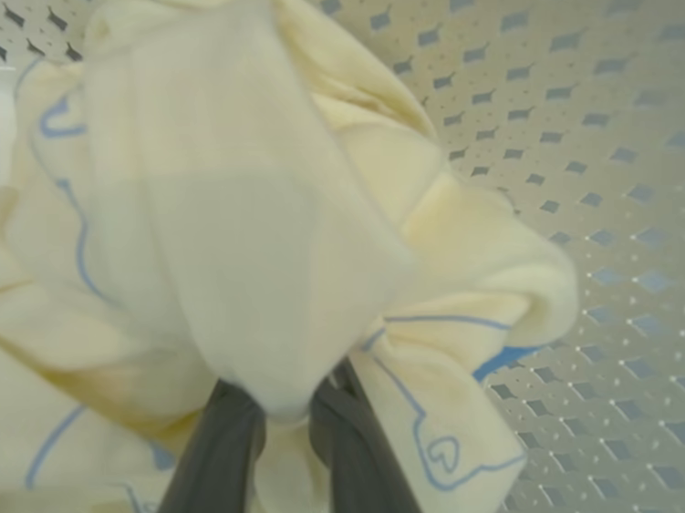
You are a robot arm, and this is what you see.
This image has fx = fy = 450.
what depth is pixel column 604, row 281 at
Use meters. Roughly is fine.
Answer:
approximately 0.21 meters
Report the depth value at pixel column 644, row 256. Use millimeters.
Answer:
approximately 213 millimeters
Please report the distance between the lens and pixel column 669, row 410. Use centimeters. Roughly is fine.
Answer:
approximately 23 centimeters
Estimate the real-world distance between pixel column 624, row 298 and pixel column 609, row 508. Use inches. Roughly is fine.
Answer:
approximately 4 inches
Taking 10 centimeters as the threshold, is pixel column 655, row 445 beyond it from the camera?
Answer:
yes
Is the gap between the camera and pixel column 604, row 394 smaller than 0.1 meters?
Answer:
no
